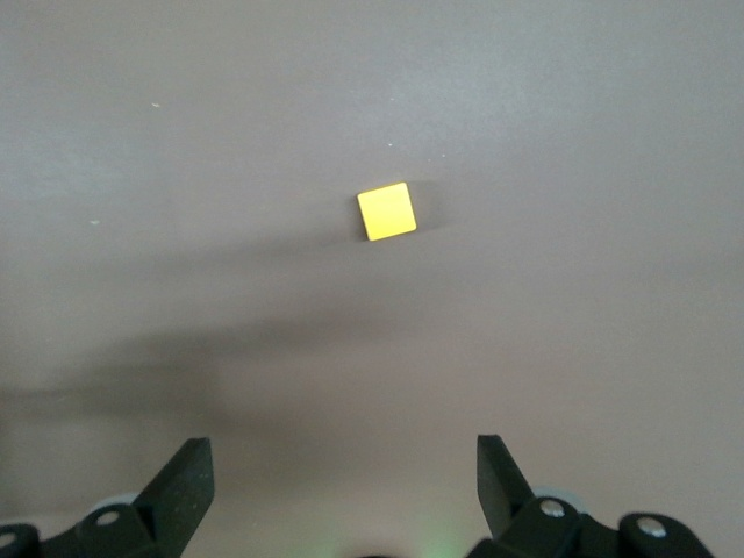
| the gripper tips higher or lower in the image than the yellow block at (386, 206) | Lower. |
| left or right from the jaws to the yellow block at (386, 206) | Right. |
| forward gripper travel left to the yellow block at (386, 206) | 30.5 centimetres. |
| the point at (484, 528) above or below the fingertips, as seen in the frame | Below. |
